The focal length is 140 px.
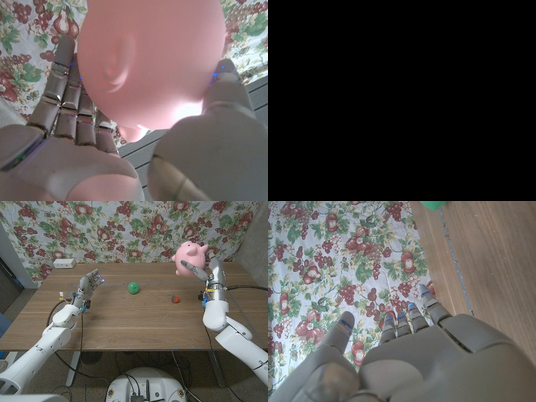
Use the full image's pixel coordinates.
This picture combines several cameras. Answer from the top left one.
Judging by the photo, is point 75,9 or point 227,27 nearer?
point 75,9

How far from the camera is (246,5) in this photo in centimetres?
63.5

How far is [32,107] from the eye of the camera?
2.006ft

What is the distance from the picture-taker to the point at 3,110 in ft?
1.85

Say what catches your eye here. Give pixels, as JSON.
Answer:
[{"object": "piggy bank", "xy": [150, 51]}]

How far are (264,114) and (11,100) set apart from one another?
6.106ft

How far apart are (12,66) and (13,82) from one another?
66 millimetres

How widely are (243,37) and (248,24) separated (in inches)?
1.69

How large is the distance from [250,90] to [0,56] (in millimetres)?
1983

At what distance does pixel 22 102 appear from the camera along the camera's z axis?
0.59 meters

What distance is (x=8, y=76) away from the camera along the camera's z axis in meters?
0.53

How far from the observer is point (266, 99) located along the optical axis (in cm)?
151.9

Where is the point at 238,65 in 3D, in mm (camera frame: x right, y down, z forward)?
(460, -143, 754)

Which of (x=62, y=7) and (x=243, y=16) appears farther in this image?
(x=243, y=16)

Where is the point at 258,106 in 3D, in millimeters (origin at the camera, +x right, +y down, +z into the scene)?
(1092, 55, 1501)

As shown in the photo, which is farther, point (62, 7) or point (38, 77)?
point (38, 77)

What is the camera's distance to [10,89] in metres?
0.55

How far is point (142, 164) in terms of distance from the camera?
4.952 ft
